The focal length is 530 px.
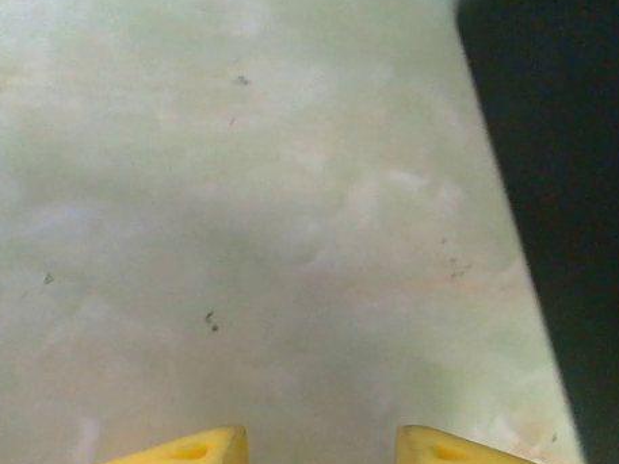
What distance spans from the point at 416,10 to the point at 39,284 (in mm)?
97

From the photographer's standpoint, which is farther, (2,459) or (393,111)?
(393,111)

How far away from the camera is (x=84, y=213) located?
9.6 cm

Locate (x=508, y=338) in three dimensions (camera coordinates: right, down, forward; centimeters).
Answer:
(4.3, 2.3, 11.3)

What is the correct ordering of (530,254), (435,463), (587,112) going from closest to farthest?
(435,463)
(587,112)
(530,254)

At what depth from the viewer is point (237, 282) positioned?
100 millimetres

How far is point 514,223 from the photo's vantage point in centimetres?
11.8

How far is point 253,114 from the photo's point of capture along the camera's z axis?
107 millimetres

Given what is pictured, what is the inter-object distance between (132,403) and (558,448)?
0.088 metres

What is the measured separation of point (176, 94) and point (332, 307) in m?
0.051

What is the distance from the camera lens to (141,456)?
0.077 m

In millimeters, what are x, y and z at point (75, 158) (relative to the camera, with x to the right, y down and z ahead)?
(-42, -13, 97)

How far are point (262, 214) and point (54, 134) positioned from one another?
4.0 cm

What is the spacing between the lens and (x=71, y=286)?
0.093 m

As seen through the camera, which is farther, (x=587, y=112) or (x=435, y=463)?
(x=587, y=112)

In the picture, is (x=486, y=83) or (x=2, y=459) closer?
(x=2, y=459)

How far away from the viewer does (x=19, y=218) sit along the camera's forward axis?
93mm

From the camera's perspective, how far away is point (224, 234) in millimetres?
101

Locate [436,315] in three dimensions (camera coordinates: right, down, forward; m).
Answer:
(0.026, 0.017, 0.110)

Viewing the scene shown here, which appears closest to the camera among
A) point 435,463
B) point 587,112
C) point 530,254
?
point 435,463

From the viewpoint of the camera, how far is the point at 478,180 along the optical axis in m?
0.118

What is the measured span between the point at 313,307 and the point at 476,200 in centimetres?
4.4
